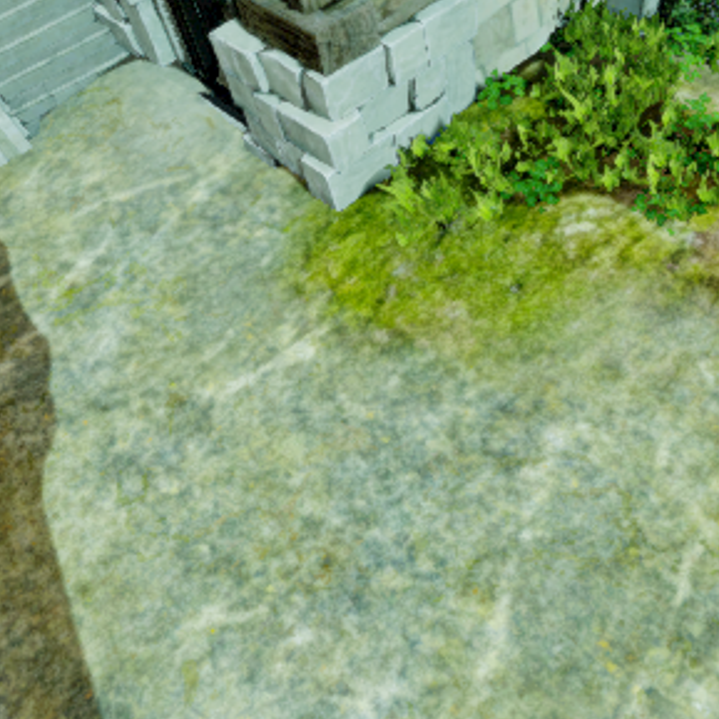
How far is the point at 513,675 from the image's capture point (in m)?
5.22

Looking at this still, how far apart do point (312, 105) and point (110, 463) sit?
3.66m

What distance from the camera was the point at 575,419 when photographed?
625 cm

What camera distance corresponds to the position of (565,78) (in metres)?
8.12

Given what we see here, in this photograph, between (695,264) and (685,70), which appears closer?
(695,264)

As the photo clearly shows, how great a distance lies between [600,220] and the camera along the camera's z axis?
713 centimetres

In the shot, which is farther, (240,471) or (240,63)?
(240,63)

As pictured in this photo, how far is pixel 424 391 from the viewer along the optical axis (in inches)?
265

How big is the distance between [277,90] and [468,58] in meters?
1.98

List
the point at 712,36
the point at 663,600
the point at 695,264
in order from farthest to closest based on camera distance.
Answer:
the point at 712,36
the point at 695,264
the point at 663,600

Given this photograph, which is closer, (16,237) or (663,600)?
(663,600)

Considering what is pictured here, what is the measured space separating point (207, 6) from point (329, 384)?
18.7ft

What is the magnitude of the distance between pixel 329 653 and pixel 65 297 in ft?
15.3

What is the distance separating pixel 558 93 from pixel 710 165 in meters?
1.73

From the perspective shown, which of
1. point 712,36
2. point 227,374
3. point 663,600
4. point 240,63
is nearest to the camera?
point 663,600

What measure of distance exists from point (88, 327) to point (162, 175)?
2.18 meters

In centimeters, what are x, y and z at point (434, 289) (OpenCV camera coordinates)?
(71, -64, 731)

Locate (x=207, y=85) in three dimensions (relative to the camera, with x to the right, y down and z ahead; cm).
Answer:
(-179, -329, 982)

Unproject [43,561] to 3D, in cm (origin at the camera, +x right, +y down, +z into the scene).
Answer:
(-245, 159, 647)

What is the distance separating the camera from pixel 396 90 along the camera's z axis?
7.68m

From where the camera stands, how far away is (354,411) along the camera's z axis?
266 inches

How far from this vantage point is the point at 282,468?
6.55 meters

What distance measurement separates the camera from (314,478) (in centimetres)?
643
